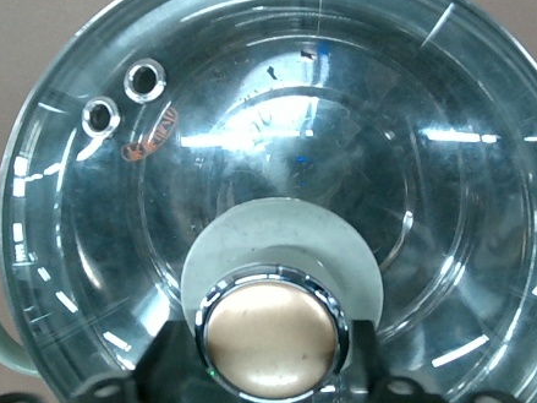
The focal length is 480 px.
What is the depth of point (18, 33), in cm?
31.6
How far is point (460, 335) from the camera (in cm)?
19.8
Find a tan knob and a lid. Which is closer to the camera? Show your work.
Tan knob: pixel (270, 331), depth ≈ 13.6 cm
Lid: pixel (322, 76), depth ≈ 19.1 cm
Comparison: 13.6 < 19.1
Answer: tan knob
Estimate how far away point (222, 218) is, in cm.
16.0
